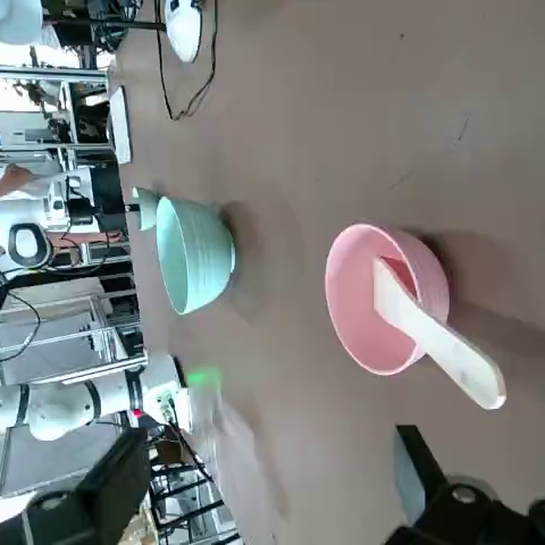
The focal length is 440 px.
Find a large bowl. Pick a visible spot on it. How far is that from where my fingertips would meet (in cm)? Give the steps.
Where the fingertips would meet: pixel (274, 428), depth ≈ 15.6 cm
Large bowl: pixel (195, 243), depth ≈ 66.0 cm
Ahead = object depth − fingertip depth = 66.0 − 15.6 = 50.4 cm
Right of the fingertips ≈ -14.6 cm
Down from the fingertips ≈ -10.1 cm
Distance = √(ahead² + right² + down²) = √(50.4² + (-14.6)² + (-10.1)²) = 53.4 cm
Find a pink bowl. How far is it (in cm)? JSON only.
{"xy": [377, 345], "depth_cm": 37.6}
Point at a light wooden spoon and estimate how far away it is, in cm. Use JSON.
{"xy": [470, 368], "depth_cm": 22.3}
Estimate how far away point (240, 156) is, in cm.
66.8
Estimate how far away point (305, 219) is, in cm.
52.4
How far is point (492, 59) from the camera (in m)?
0.283
